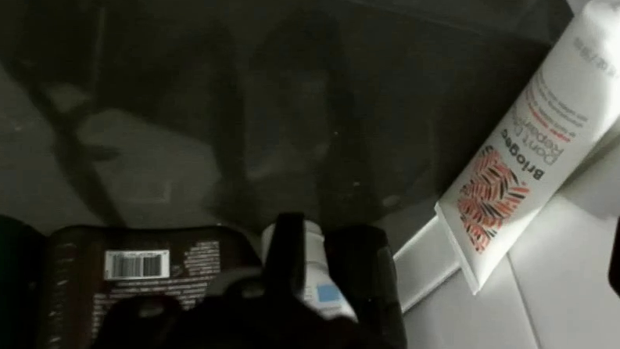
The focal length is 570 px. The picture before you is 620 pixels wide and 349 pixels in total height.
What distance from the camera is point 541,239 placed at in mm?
210

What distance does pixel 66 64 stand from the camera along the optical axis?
0.558 ft

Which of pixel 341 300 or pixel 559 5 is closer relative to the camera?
pixel 559 5

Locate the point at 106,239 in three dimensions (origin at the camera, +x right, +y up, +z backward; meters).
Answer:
(-0.083, -0.027, -0.242)

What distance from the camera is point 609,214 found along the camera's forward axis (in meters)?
0.182

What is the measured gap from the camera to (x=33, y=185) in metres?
0.217

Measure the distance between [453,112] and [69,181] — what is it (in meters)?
0.143

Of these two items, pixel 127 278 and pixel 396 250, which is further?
pixel 396 250

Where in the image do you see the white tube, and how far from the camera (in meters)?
[553,137], 0.176 meters

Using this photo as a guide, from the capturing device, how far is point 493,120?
21.5 cm

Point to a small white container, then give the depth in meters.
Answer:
(323, 285), 0.243 meters

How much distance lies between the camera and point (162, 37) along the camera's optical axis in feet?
0.542

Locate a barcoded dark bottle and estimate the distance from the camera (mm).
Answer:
(163,269), 242 mm

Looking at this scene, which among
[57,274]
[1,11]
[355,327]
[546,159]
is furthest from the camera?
[57,274]

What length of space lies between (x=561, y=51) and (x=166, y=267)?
172 millimetres

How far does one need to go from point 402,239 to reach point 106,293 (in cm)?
14.0

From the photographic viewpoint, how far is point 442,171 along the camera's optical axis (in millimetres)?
241

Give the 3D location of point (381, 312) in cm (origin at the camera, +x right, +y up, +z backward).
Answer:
(3.2, -6.2, -25.6)

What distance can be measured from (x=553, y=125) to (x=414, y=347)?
0.148 meters

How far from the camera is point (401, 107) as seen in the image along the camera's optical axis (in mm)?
203
